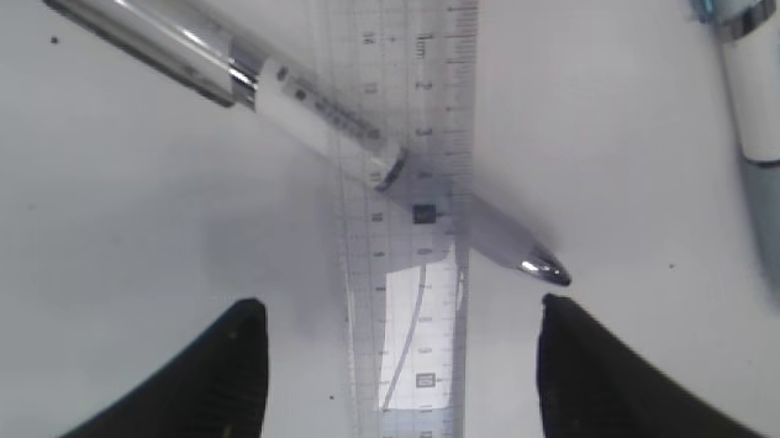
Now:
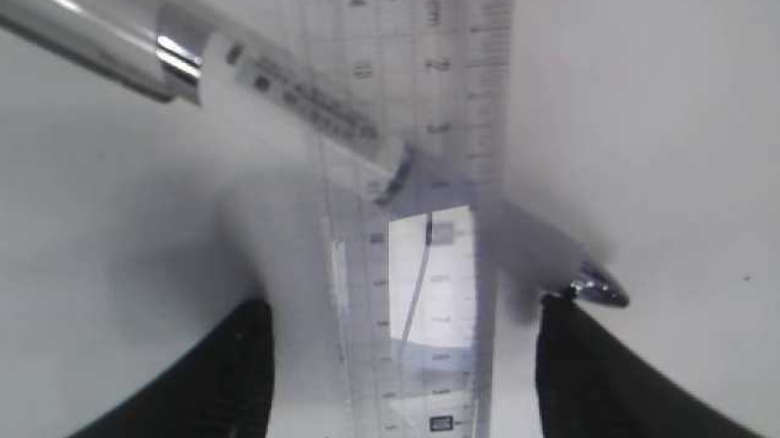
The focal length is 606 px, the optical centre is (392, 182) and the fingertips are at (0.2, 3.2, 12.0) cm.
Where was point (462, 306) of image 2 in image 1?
[442, 275]
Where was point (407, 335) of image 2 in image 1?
[399, 300]
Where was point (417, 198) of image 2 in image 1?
[408, 185]
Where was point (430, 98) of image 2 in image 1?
[418, 109]
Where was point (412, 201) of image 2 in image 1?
[404, 188]
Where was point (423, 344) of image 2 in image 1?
[411, 306]
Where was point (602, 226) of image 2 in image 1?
[550, 218]
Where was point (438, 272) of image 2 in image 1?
[423, 246]
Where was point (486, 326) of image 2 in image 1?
[461, 292]
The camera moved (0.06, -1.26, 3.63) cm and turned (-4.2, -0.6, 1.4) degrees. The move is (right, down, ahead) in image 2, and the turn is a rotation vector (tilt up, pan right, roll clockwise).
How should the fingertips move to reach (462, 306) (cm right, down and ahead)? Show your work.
In image 1: (442, 275)
Lens distortion: small
With the camera's turn undone = (442, 275) rotated by (4.2, 0.6, -1.4) degrees = (450, 229)
Shift in y = 229 − 306 = -77 px
Pixels from centre = 229 − 182 = 47 px
Depth = (focal length × move down − pixels from centre × move ahead) / shift = (606 × (-1.26) − 47 × 3.63) / (-77) = (-763.56 − 170.61) / (-77) = -934.17 / (-77) = 12.1 cm
Right of the camera = (x − centre x) × depth / focal length = (462 − 392) × 12.1 / 606 = 1.4 cm
Down from the camera = (y − centre y) × depth / focal length = (306 − 182) × 12.1 / 606 = 2.5 cm
From the fingertips = (right, down, depth) − fingertips = (1.4, 2.5, 12.1) − (0.2, 3.2, 12.0) = (1.2, -0.7, 0.1) cm
If I closed now, would that point be between the fingertips? yes
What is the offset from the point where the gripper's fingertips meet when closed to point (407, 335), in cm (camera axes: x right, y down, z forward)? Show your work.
In image 1: (399, 300)
Lens distortion: small
With the camera's turn undone = (399, 300) rotated by (4.2, 0.6, -1.4) degrees = (408, 254)
Shift in y = 254 − 335 = -81 px
Pixels from centre = 254 − 182 = 72 px
Depth = (focal length × move down − pixels from centre × move ahead) / shift = (606 × (-1.26) − 72 × 3.63) / (-81) = (-763.56 − 261.36) / (-81) = -1024.92 / (-81) = 12.7 cm
Right of the camera = (x − centre x) × depth / focal length = (407 − 392) × 12.7 / 606 = 0.3 cm
Down from the camera = (y − centre y) × depth / focal length = (335 − 182) × 12.7 / 606 = 3.2 cm
From the fingertips = (right, down, depth) − fingertips = (0.3, 3.2, 12.7) − (0.2, 3.2, 12.0) = (0.1, 0.0, 0.7) cm
If I closed now, would that point be between the fingertips? maybe
